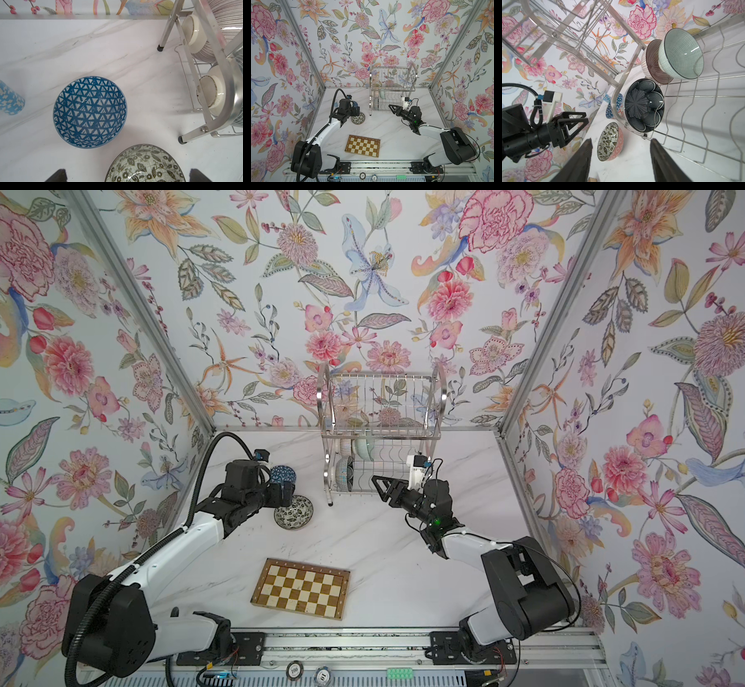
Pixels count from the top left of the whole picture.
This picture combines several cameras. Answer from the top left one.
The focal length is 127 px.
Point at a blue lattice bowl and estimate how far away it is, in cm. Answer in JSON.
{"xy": [90, 112], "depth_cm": 25.4}
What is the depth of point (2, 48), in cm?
29.8
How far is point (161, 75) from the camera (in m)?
0.315
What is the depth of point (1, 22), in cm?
32.5
